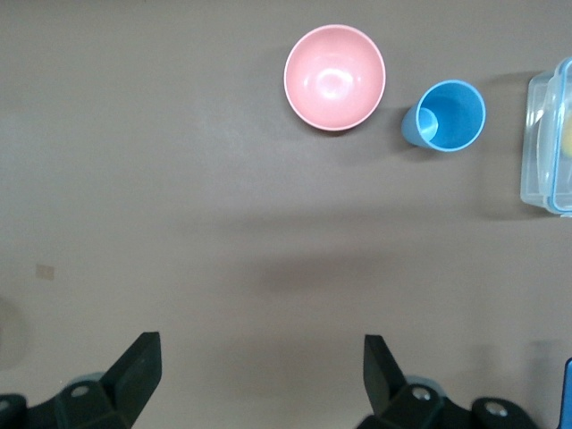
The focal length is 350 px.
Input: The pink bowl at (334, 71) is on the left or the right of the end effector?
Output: right
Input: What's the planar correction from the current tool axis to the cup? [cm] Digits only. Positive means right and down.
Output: +24, -16
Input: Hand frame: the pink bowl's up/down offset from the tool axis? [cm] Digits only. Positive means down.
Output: -23
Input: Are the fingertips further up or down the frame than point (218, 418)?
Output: up
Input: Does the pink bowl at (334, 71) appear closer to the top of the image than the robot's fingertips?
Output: yes
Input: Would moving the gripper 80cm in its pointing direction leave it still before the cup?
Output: no
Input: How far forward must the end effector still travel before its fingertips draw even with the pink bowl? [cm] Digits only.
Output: 36
